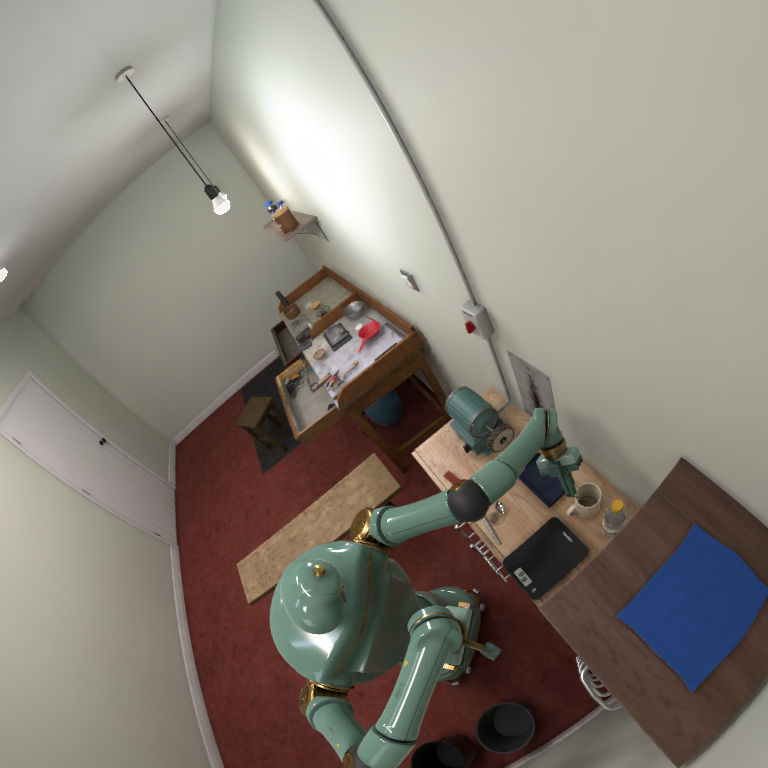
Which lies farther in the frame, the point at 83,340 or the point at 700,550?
the point at 83,340

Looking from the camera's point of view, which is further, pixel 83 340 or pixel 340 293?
pixel 83 340

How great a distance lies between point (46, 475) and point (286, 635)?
2657 mm

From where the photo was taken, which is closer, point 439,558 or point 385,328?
point 439,558

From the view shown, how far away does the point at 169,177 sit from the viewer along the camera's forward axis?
8.914 ft

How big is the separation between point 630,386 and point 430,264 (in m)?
0.720

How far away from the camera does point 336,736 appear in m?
0.452

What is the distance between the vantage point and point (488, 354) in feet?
4.033

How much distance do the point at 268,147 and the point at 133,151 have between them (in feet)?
3.787

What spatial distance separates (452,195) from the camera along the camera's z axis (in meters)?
0.721

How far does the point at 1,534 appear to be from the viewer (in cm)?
121.1

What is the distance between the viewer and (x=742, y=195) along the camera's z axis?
20.5 cm

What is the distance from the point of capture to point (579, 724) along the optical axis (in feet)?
2.939

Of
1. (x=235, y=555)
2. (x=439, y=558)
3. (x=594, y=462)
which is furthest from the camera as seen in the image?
(x=235, y=555)

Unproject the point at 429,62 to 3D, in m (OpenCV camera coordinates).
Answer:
(0.076, -0.535, 0.438)

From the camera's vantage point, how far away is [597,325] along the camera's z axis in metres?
0.601

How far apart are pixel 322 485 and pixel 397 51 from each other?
2566 mm

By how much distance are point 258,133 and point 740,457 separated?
2.354m

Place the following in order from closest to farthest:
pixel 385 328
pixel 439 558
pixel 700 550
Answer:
pixel 700 550
pixel 439 558
pixel 385 328

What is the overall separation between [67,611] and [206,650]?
1086mm

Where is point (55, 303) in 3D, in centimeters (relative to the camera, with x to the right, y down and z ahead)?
(-344.0, -84.3, 266.2)

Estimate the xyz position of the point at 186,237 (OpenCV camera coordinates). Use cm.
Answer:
(-198.5, -147.2, 309.7)

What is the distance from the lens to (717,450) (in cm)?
45.2
